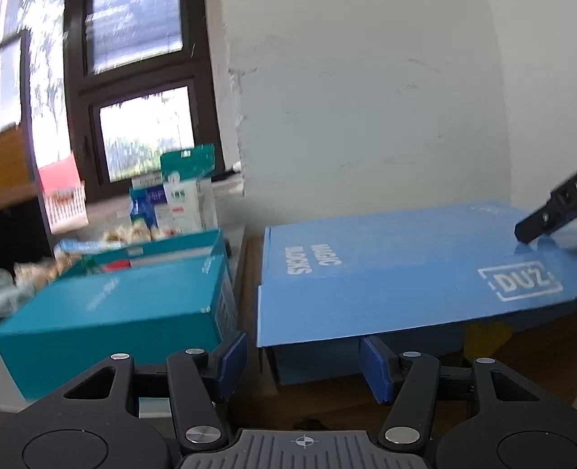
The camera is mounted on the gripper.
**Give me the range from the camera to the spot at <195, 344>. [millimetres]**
Estimated at 162 millimetres.

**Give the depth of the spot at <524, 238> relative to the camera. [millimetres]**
Close to 200 millimetres.

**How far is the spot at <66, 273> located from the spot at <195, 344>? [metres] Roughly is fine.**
I get 0.21 metres.

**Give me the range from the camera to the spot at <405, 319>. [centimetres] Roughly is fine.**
I'd say 14 centimetres.

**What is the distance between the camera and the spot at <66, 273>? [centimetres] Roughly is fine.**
About 28 centimetres.

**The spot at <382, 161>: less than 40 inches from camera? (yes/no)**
yes

